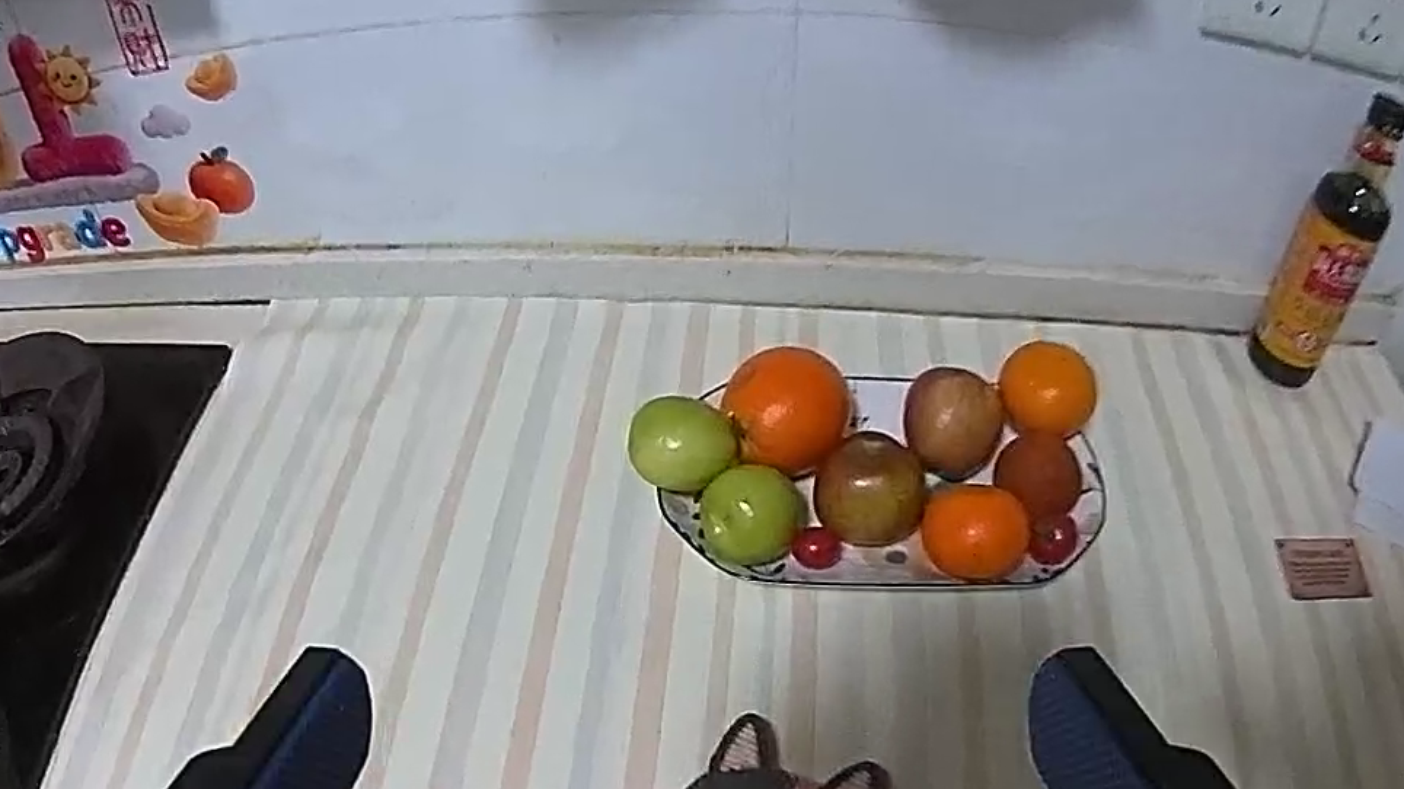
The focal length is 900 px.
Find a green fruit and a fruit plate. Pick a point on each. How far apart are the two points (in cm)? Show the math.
Green fruit: pixel (676, 443), depth ≈ 47.7 cm
Fruit plate: pixel (871, 568), depth ≈ 48.7 cm
Gap in the image plane ≈ 13.0 cm
Depth gap = 48.7 - 47.7 = 1.0 cm
Straight-line distance = sqrt(gap in the image plane^2 + depth gap^2) = sqrt(13.0^2 + 1.0^2) = 13.0 cm
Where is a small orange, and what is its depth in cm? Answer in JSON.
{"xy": [1049, 383], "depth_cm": 49.7}
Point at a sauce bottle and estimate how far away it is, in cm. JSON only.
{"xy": [1347, 213], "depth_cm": 47.5}
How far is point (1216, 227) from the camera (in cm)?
57.1
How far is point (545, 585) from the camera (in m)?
0.498
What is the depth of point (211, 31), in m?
0.510
